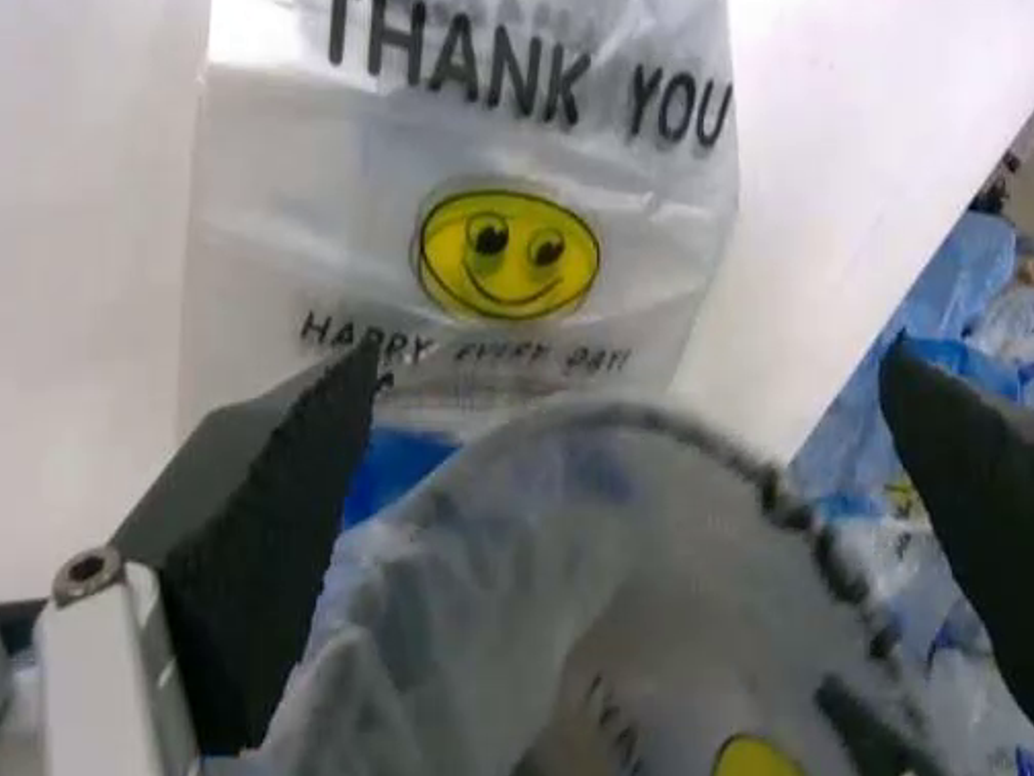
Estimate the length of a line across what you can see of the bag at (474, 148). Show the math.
Real size: about 30.0 cm
Edge pixels: (197, 148), (735, 148)
Size in the image = 735 - 197 = 538 px
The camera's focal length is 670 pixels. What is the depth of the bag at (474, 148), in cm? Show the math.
Distance = focal length * real size / size in the image = 670 * 30.0 / 538 = 37.4 cm
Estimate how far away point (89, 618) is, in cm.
7.1
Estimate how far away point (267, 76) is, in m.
0.291
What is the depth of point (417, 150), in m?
0.332
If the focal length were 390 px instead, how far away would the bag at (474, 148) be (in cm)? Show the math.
Distance = focal length * real size / size in the image = 390 * 30.0 / 538 = 21.7 cm
